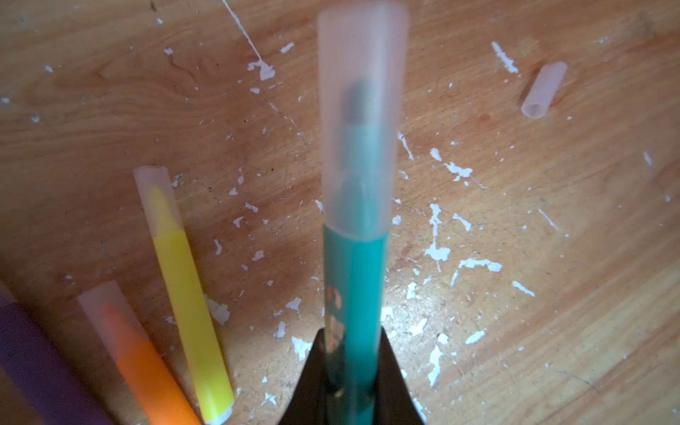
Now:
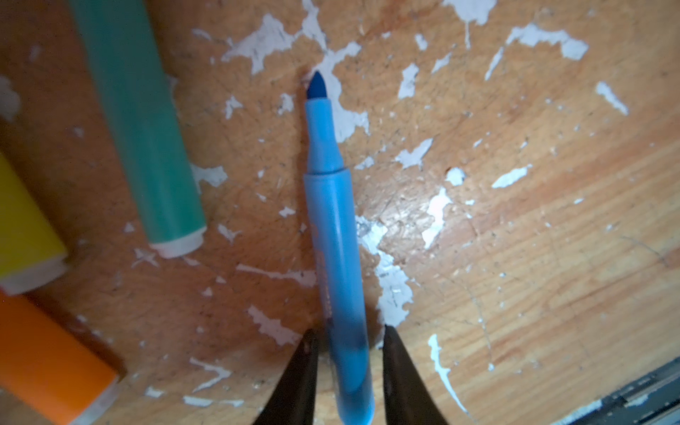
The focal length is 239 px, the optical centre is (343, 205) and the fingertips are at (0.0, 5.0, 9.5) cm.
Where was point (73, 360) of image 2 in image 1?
out of view
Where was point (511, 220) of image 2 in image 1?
[481, 364]
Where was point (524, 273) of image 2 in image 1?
[498, 401]
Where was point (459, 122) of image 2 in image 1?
[440, 308]
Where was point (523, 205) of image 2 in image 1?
[487, 353]
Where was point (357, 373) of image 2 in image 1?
out of view
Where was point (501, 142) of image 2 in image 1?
[466, 317]
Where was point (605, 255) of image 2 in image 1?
[551, 385]
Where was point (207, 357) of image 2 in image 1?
out of view
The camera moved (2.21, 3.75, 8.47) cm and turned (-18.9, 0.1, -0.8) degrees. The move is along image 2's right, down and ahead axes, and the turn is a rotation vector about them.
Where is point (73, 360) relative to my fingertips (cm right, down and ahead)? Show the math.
In image 1: out of view, so can't triangulate
Depth ≈ 7.8 cm
Right of the camera ≈ -8.9 cm
Down from the camera ≈ 4.7 cm
From the fingertips = (right, down, depth) - fingertips = (-8.9, 4.7, 7.8) - (0.0, 5.0, 9.5) = (-8.9, -0.3, -1.7) cm
Between the fingers? no
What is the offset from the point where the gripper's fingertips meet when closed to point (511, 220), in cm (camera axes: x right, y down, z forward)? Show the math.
In image 1: (481, 364)
Lens distortion: small
Corrected for the turn = (481, 364) rotated by (18.9, -0.1, 0.8) degrees = (460, 269)
Disparity in x = 460 - 511 = -51 px
Pixels from centre = 460 - 343 = 117 px
Depth = (focal length · move right - pixels from centre · move ahead) / disparity = (239 · 2.21 - 117 · 8.47) / (-51) = (528.19 - 990.99) / (-51) = -462.8 / (-51) = 9.1 cm
Right of the camera = (x - centre x) · depth / focal length = (511 - 343) · 9.1 / 239 = 6.4 cm
Down from the camera = (y - centre y) · depth / focal length = (220 - 205) · 9.1 / 239 = 0.6 cm
From the fingertips = (right, down, depth) - fingertips = (6.4, 0.6, 9.1) - (0.0, 5.0, 9.5) = (6.4, -4.4, -0.4) cm
Between the fingers? no
